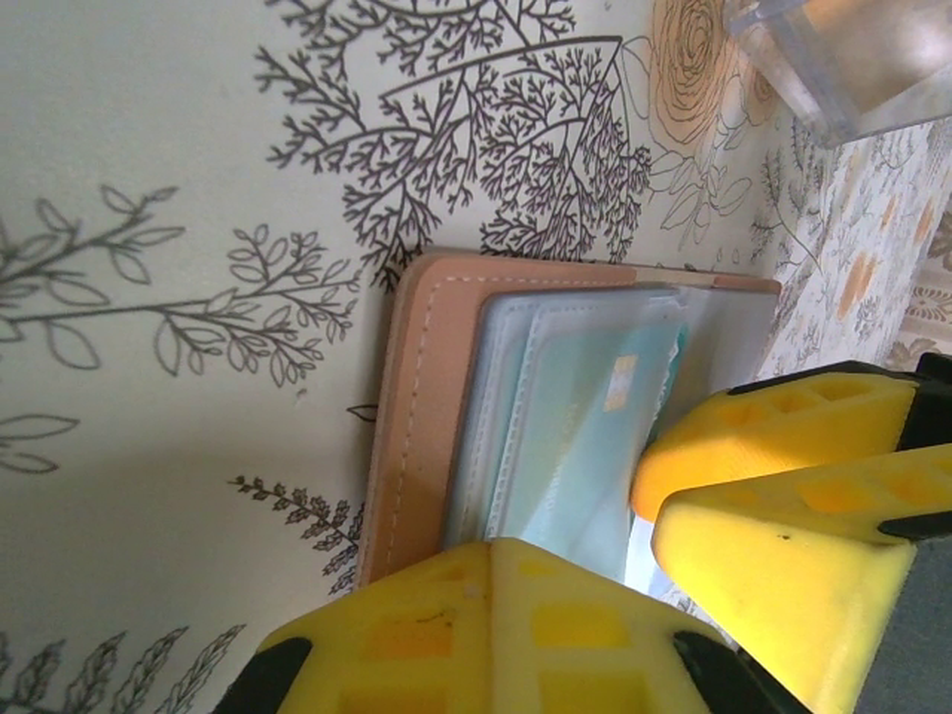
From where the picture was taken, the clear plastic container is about 14.5 cm away.
